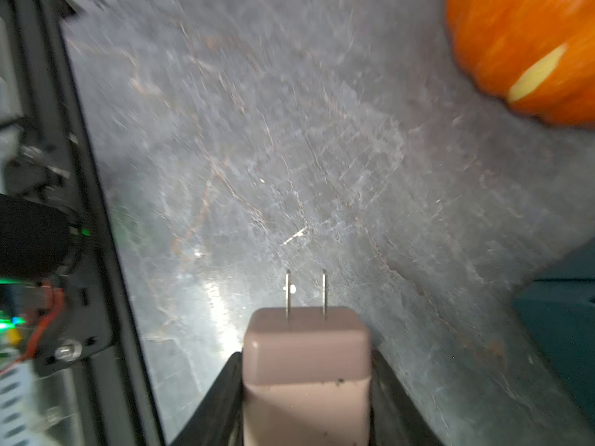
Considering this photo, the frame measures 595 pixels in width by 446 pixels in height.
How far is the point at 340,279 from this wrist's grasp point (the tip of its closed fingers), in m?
0.127

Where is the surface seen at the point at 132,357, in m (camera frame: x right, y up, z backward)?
(-0.142, -0.109, -0.221)

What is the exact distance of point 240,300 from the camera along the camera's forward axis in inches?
8.75

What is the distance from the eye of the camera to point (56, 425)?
0.695 ft

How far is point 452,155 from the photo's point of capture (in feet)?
0.753

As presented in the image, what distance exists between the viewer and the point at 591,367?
0.501 ft

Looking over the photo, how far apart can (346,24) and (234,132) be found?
16.4cm

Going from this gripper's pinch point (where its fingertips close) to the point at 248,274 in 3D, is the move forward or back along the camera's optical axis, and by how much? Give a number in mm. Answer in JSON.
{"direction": "forward", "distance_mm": 131}

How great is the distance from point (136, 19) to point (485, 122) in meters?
0.396

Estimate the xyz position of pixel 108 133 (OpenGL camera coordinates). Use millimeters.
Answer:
(-198, 87, -268)

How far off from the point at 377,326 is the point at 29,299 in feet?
0.972

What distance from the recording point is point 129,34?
29.2 centimetres

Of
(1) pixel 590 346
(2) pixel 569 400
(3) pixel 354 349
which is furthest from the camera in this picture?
(2) pixel 569 400

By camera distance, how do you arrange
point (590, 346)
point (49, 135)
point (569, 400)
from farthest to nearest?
point (49, 135) → point (569, 400) → point (590, 346)

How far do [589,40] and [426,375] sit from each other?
0.234 m

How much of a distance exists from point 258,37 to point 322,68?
0.081 metres

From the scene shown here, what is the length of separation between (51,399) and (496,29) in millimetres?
439

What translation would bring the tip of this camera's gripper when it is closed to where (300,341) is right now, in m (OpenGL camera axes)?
(-0.003, 0.017, 0.019)

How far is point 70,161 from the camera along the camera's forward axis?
25.3 cm

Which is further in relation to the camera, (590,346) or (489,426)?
(489,426)

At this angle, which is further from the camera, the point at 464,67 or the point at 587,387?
the point at 464,67

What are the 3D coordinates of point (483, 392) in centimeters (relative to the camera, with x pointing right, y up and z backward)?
(14.6, -12.4, -19.1)

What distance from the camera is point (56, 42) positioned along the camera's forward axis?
0.974 feet

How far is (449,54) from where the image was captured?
250mm

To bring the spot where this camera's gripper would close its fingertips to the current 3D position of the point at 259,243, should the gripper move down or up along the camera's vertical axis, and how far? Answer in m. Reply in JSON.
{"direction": "up", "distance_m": 0.032}

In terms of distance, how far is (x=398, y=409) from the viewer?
64mm

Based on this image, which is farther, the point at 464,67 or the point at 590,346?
the point at 464,67
